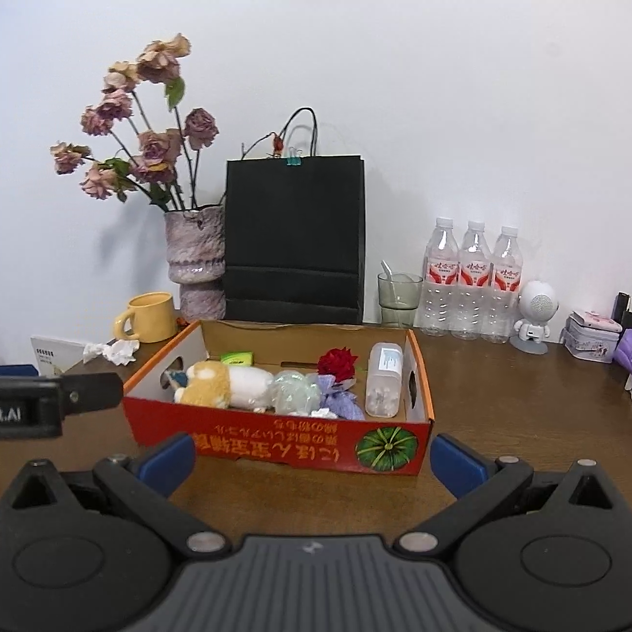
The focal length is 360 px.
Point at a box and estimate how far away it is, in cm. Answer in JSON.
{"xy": [376, 446], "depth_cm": 32.8}
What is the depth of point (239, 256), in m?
0.636
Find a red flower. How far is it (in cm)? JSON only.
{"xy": [336, 363], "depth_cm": 47.3}
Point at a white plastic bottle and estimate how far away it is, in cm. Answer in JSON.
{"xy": [441, 262], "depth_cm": 60.9}
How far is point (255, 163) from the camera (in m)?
0.570
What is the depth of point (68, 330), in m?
1.007
